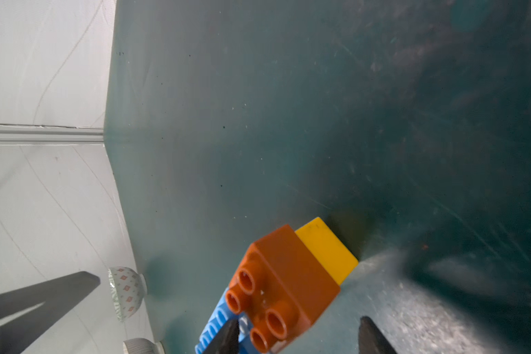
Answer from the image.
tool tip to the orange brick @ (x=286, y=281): 28 mm.
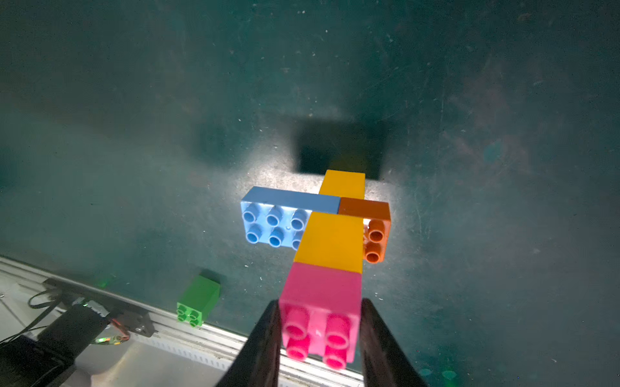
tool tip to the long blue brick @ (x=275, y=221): 62 mm.
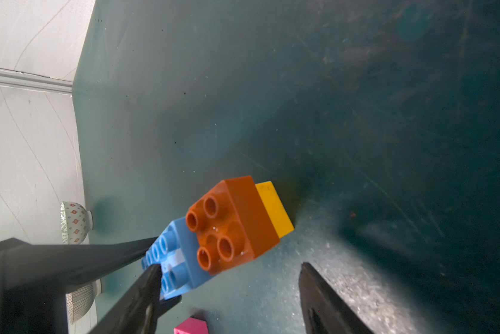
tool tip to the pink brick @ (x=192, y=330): 130 mm.
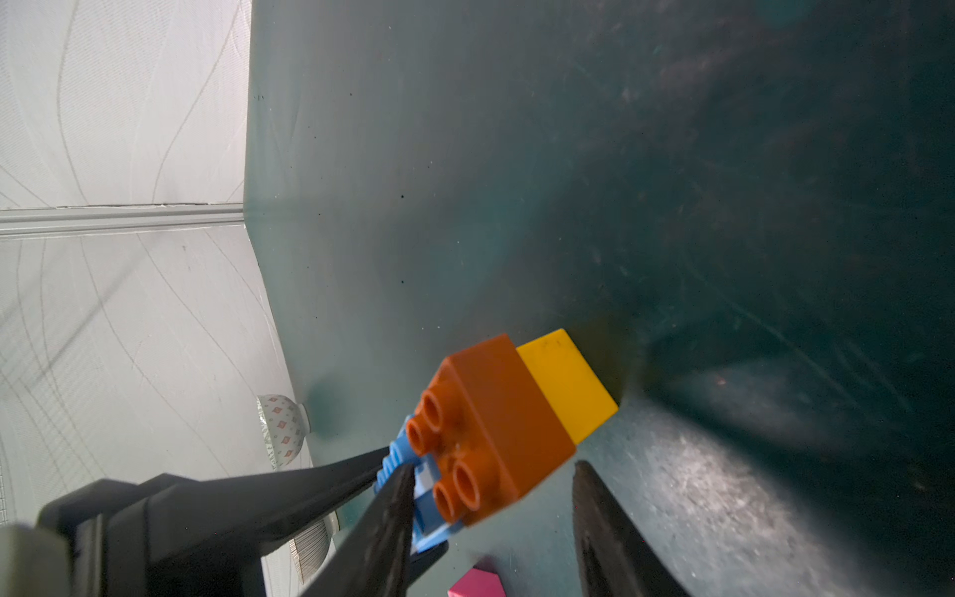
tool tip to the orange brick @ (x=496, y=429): 30 mm.
